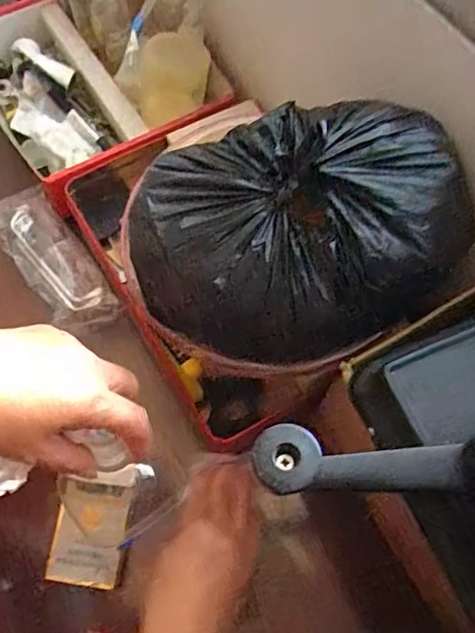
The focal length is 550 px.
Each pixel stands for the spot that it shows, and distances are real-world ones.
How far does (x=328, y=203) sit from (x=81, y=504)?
0.302 meters

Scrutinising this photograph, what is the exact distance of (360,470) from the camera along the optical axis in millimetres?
277

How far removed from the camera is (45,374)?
30.2 cm

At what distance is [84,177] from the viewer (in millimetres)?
545

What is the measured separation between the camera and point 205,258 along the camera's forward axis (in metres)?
0.333

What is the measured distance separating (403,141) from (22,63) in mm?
478

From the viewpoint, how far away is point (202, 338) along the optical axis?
14.80 inches

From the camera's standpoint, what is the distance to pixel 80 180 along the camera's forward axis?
0.544 m

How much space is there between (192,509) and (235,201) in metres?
0.253

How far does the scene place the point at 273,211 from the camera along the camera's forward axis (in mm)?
333

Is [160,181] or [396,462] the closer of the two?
[396,462]

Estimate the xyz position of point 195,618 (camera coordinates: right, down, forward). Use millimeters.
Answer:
(-28, 200, 361)

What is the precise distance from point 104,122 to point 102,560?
0.446m

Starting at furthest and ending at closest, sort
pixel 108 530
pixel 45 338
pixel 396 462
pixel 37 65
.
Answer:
pixel 37 65, pixel 108 530, pixel 45 338, pixel 396 462

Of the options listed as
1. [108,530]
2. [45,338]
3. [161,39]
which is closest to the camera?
[45,338]

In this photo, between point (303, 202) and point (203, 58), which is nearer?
point (303, 202)

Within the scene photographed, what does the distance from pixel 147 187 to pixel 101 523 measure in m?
0.265

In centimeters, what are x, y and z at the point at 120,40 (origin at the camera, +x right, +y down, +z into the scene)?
(-12.3, -29.2, 58.2)

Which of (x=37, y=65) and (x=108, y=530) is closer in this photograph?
(x=108, y=530)

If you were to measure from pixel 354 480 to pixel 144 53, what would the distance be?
0.463m

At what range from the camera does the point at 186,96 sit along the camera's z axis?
1.907ft

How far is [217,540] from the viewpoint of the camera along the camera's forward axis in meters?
0.392

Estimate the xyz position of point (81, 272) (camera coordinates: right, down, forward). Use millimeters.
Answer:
(-152, -43, 533)
